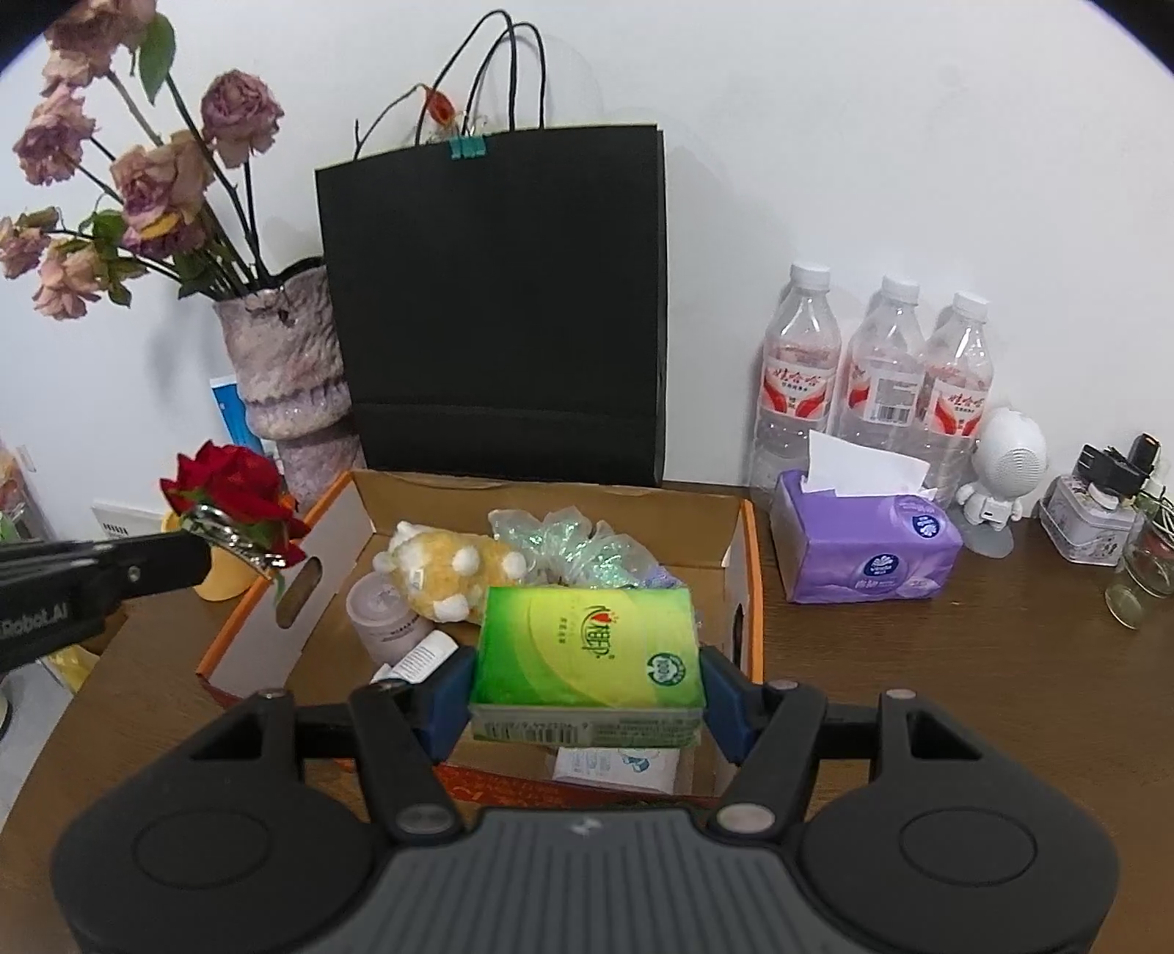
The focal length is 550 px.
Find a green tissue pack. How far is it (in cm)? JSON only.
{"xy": [587, 646], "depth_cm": 14.0}
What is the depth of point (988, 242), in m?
0.32
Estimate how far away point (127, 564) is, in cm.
12.7
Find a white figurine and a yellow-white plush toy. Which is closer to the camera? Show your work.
White figurine: pixel (1006, 461), depth ≈ 37.5 cm
Yellow-white plush toy: pixel (439, 565), depth ≈ 31.4 cm
Comparison: 31.4 < 37.5
Answer: yellow-white plush toy
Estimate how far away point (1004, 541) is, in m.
0.43
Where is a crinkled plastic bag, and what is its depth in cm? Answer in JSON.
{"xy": [579, 547], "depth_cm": 38.1}
